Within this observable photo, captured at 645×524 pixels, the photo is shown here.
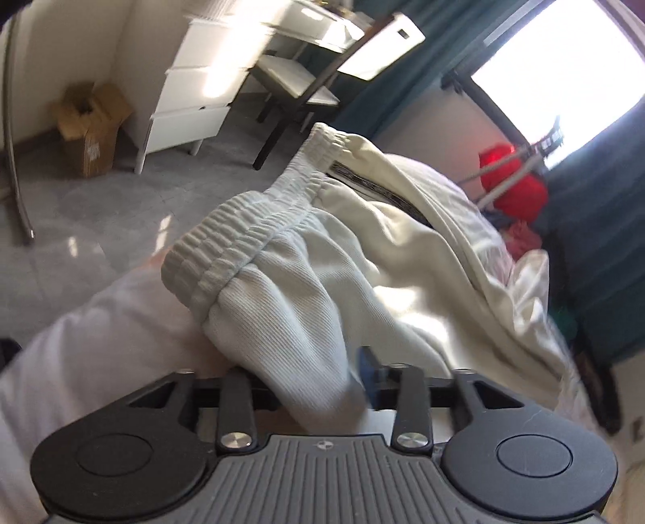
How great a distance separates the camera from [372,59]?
97.5cm

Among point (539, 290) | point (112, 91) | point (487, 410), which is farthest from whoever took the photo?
point (112, 91)

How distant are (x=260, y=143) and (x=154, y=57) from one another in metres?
0.86

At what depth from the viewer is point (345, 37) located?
3.326 ft

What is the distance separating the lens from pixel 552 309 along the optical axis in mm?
1205

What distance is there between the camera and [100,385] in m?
0.12

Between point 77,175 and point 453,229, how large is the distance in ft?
3.83

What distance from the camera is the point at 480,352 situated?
30.3 cm

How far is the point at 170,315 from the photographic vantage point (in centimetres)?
17.0

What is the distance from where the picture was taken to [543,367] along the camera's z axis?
1.041 feet

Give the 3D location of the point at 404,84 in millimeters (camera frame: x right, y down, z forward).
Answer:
(453, -1099, 1380)

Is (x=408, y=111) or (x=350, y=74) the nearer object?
(x=350, y=74)

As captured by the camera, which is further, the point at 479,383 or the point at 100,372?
the point at 100,372

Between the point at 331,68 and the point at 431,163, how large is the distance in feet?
3.09

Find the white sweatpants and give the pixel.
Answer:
[306, 282]

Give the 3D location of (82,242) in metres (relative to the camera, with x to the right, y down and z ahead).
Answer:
(-0.741, -0.117, 0.694)

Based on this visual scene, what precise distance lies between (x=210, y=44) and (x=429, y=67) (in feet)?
4.01

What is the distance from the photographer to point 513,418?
0.06 m
